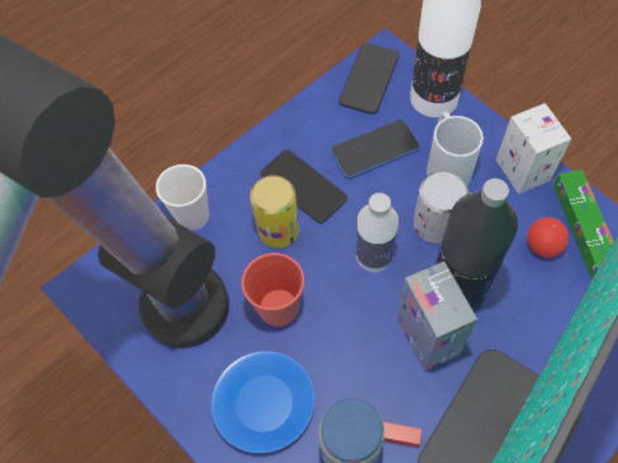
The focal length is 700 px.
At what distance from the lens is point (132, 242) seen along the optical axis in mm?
780

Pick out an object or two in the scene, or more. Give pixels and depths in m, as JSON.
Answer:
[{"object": "phone", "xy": [374, 148], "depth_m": 1.200}, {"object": "box", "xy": [533, 148], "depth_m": 1.052}, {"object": "jar", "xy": [351, 438], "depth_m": 0.863}, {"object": "monitor", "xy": [566, 384], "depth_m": 0.607}]

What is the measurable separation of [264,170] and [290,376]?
0.361m

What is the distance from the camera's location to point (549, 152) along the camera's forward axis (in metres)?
1.063

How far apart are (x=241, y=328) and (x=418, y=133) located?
461 millimetres

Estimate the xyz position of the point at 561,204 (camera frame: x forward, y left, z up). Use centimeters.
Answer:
(114.2, -42.5, 4.5)

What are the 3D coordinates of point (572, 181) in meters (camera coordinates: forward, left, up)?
(1.122, -0.437, 0.083)

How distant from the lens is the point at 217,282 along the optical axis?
1.067 metres

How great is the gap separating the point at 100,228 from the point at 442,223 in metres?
0.527

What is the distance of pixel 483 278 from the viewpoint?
3.059 feet

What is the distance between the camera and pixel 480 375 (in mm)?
1007

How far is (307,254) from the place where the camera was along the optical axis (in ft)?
3.679

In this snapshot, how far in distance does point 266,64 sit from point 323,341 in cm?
158.7

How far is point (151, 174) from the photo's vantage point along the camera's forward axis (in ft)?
7.393

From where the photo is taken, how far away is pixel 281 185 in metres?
1.040
